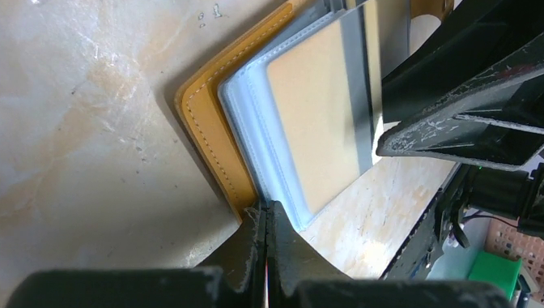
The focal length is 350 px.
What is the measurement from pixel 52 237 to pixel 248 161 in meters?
0.066

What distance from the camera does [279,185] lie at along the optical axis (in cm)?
14.2

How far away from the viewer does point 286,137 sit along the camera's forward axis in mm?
135

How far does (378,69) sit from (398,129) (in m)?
0.029

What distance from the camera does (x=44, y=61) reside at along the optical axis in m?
0.081

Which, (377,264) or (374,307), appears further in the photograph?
(377,264)

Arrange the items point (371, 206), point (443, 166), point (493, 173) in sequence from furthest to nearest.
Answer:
point (493, 173), point (443, 166), point (371, 206)

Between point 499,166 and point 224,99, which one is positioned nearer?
point 224,99

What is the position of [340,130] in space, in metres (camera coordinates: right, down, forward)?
(0.030, -0.010, 0.157)

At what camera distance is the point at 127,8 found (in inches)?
3.62

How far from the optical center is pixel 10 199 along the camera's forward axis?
0.082 m

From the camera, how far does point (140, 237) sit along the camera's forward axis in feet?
0.369

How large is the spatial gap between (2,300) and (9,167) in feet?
0.115

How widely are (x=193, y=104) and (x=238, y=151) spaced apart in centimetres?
2.7

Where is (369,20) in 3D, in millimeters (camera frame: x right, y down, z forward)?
(39, -53, 142)

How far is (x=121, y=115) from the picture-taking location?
0.098 m

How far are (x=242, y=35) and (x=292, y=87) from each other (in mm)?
25

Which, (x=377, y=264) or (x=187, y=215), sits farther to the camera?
(x=377, y=264)

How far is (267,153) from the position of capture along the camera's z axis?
0.431ft

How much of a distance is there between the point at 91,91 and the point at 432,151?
0.144 meters

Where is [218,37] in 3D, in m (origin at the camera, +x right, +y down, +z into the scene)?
(-0.018, -0.038, 0.116)

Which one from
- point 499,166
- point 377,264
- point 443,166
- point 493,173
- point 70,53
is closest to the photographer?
point 70,53

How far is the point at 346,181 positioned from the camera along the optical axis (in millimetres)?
175
